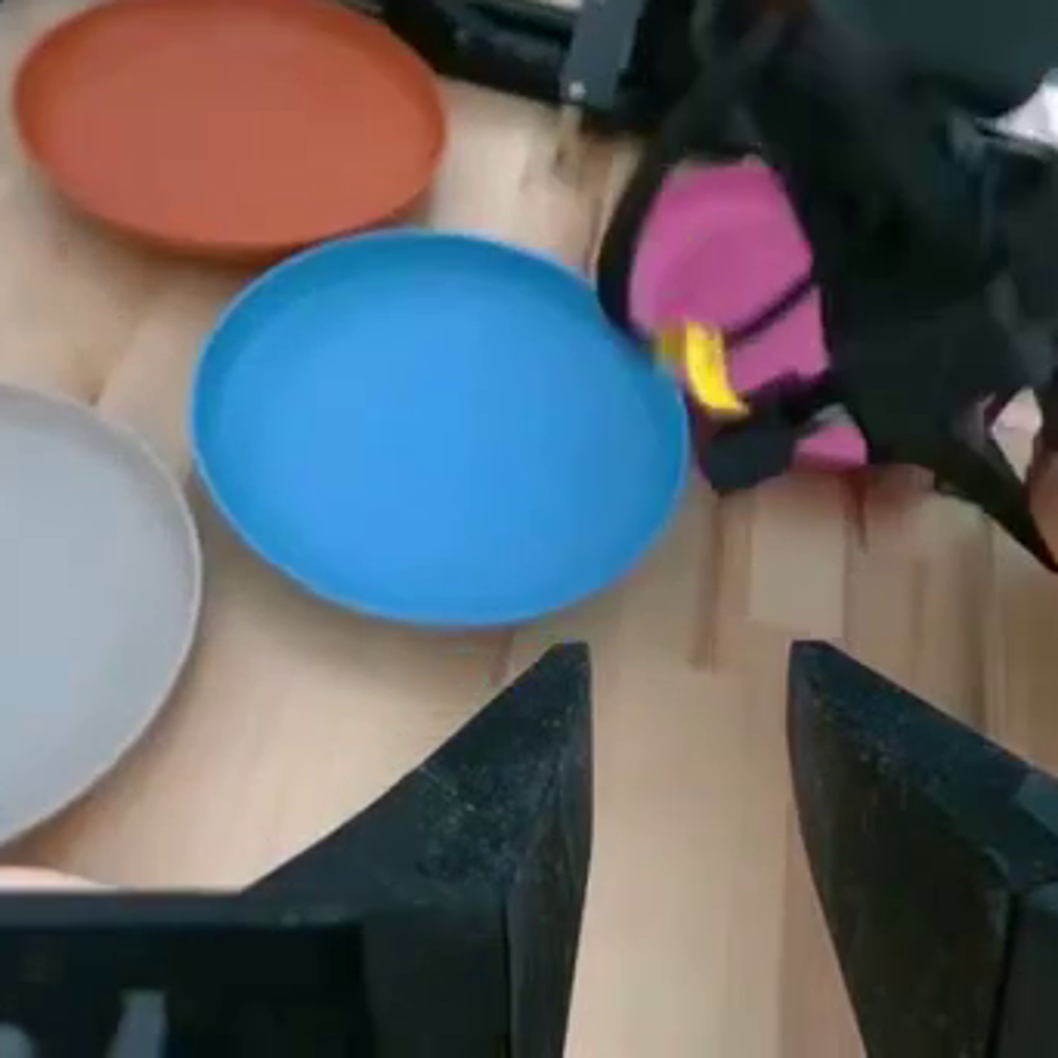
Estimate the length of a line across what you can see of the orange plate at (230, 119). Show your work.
Real span ≈ 19.4 cm
Opposite edges: (17, 120), (443, 120)
Span in pixels = 443 − 17 = 426 px
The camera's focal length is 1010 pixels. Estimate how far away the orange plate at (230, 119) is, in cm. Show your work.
Depth = focal length × real span / span in pixels = 1010 × 19.4 / 426 = 46.0 cm
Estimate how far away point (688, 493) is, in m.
0.442
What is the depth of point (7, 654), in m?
0.337
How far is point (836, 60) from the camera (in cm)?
24.1
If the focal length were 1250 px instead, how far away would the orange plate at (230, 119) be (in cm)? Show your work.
Depth = focal length × real span / span in pixels = 1250 × 19.4 / 426 = 56.9 cm
